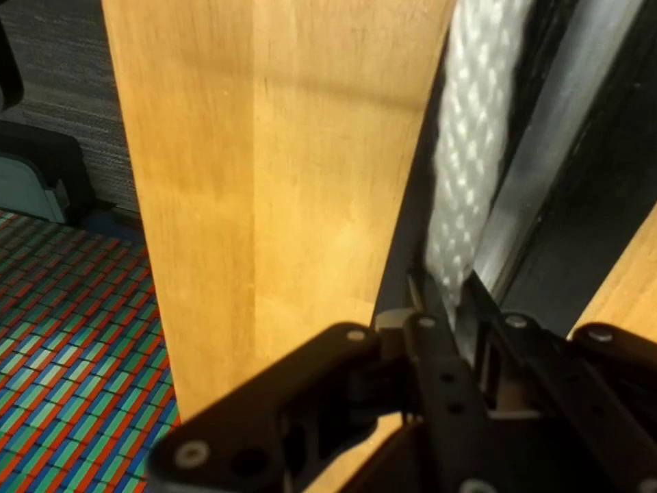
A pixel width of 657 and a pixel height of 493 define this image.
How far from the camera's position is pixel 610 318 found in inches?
9.07

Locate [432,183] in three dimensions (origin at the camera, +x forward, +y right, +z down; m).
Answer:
(0.151, 0.031, -0.019)

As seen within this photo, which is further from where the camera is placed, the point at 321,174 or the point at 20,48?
the point at 20,48

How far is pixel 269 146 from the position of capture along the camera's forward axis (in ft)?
0.77

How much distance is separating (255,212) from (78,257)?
1068mm

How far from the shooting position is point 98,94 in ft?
4.10

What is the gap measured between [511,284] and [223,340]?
0.23m

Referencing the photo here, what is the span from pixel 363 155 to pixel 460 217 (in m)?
0.09

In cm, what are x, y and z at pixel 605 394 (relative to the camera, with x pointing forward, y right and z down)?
(9.0, 5.1, 2.7)

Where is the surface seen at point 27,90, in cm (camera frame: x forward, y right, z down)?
(130.1, -75.1, -39.2)

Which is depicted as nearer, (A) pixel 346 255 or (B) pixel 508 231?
(B) pixel 508 231

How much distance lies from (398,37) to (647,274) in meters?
0.15

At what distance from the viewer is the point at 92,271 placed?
3.764 ft

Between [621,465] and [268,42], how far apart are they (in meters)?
0.19

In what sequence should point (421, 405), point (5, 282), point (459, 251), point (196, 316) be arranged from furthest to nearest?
1. point (5, 282)
2. point (196, 316)
3. point (459, 251)
4. point (421, 405)

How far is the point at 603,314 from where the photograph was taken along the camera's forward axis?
0.756 feet

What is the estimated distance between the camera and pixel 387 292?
19.2 cm

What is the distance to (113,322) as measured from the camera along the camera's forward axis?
3.384 feet

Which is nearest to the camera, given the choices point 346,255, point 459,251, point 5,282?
point 459,251

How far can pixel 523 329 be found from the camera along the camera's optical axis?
0.12 metres

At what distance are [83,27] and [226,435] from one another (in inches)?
50.75

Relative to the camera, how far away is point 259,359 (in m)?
0.34
